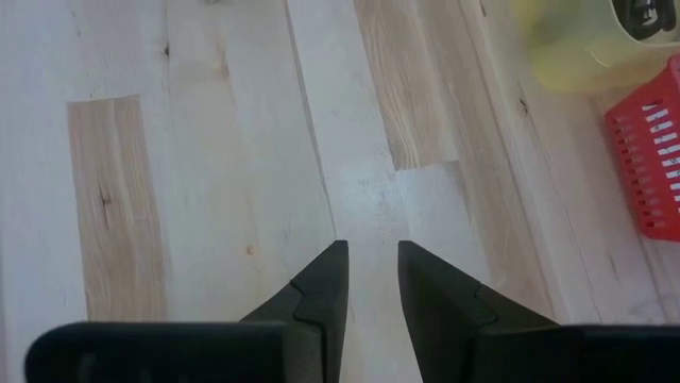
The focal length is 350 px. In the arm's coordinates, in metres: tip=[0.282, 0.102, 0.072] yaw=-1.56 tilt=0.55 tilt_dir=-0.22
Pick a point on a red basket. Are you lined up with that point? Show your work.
Red basket: pixel (643, 120)
Spot straight below the gripper: (337, 252)
Gap right in the picture ≈ 0.181 m
Gap up in the picture ≈ 0.078 m
Picture right, in the arm's axes = (cos(yaw), sin(yaw)) = (cos(-1.56), sin(-1.56)) = (0.011, -1.000)
Picture up, in the arm's axes = (-sin(yaw), cos(yaw)) = (1.000, 0.011)
Move = gap right × picture right + gap up × picture up = 0.181 × (0.011, -1.000) + 0.078 × (1.000, 0.011) = (0.080, -0.180) m
Target = tip + move = (0.282, 0.102) + (0.080, -0.180) = (0.362, -0.078) m
Length of the move = √(0.080² + (-0.180)²) = 0.197 m
Lined up (within 0.02 m)? 0.197 ≥ 0.02, so no
